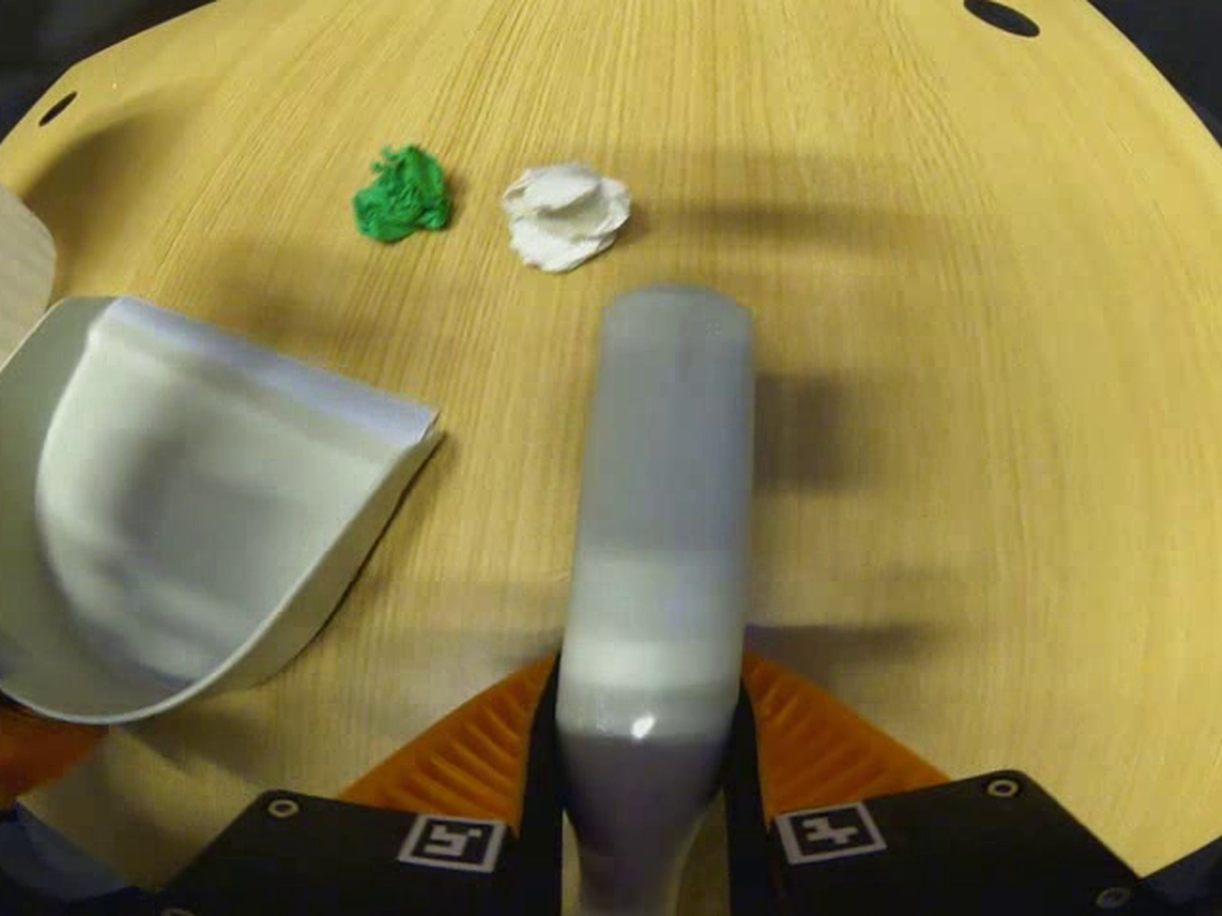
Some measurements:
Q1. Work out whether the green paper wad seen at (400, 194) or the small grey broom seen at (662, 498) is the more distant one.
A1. the green paper wad

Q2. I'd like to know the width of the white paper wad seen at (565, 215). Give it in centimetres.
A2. 4.4cm

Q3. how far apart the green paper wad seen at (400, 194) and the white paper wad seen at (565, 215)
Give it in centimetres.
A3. 7.3cm

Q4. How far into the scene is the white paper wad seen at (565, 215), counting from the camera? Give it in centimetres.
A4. 19.5cm

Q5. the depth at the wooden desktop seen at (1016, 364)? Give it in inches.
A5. 7.7in

